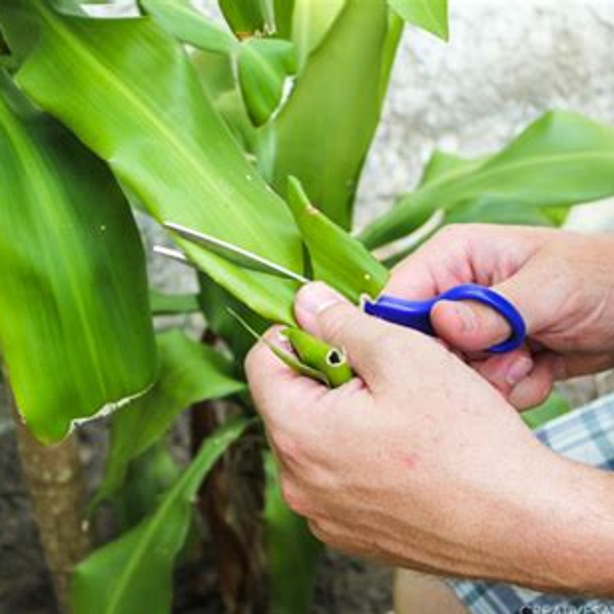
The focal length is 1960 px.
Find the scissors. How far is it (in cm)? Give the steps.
Location: (369, 306)
Edge pixels: (158, 246), (525, 329)
Apparent size = √((525 - 158)² + (329 - 246)²) = 376 px
Real size ≈ 18.8 cm
Distance from the camera = focal length · real size / apparent size = 1960 · 18.8 / 376 = 98.0 cm
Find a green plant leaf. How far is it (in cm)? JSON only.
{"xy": [50, 256], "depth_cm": 99.5}
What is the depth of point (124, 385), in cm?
101.6
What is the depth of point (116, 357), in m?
1.015
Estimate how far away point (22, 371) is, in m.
0.983
